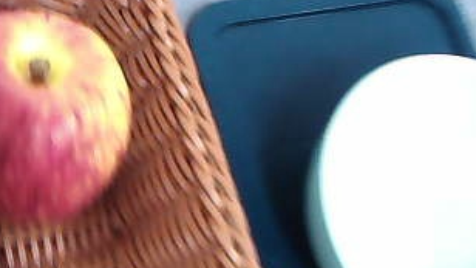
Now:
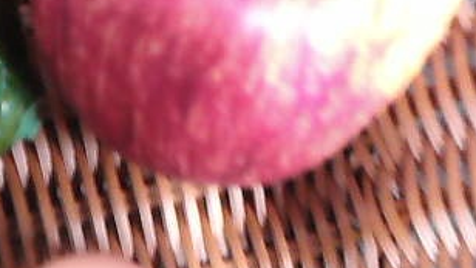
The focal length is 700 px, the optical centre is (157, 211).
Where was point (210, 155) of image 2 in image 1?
[17, 193]
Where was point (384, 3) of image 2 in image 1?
[85, 127]
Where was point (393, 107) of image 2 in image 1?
[129, 192]
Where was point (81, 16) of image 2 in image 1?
out of view
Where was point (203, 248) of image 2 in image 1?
out of view
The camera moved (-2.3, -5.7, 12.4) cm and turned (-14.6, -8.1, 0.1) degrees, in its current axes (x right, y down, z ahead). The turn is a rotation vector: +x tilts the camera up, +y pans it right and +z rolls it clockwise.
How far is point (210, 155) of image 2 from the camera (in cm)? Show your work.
In image 1: (17, 193)
Lens distortion: small
Corrected for the turn = (17, 193) rotated by (14.6, 8.1, -0.1) degrees = (115, 11)
Disparity in y = 11 - 155 = -144 px
Pixels from centre = 11 - 211 = -200 px
Depth = (focal length · move down - pixels from centre · move ahead) / disparity = (700 · (-5.7) - (-200) · 12.4) / (-144) = (-3990 - (-2480)) / (-144) = -1510 / (-144) = 10.5 cm
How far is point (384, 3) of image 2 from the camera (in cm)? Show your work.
In image 1: (85, 127)
Lens distortion: small
Corrected for the turn = (85, 127) rotated by (14.6, 8.1, -0.1) degrees = (183, -63)
Disparity in x = 183 - 384 = -201 px
Pixels from centre = 183 - 157 = 26 px
Depth = (focal length · move right - pixels from centre · move ahead) / disparity = (700 · (-2.3) - 26 · 12.4) / (-201) = (-1610 - 322.4) / (-201) = -1932.4 / (-201) = 9.6 cm
